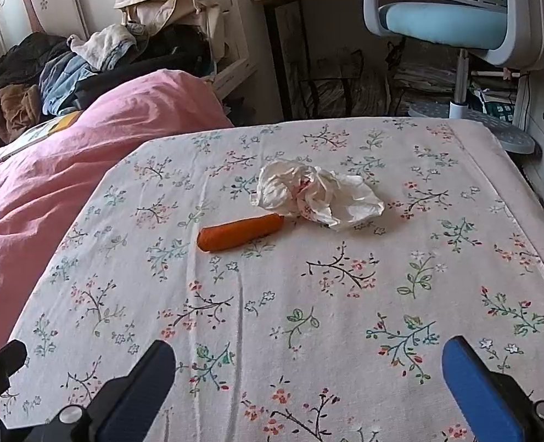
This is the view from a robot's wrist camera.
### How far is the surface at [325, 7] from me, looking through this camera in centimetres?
around 125 centimeters

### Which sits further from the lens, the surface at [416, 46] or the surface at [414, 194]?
the surface at [416, 46]

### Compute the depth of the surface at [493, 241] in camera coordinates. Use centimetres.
around 23 centimeters

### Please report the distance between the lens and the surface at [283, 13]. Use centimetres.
around 107 centimeters

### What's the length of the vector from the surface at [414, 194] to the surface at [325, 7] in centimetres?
around 133 centimeters

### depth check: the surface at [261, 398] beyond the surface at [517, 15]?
no

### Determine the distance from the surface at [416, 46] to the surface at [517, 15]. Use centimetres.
around 86 centimeters

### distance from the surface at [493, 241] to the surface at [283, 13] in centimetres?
around 116 centimeters

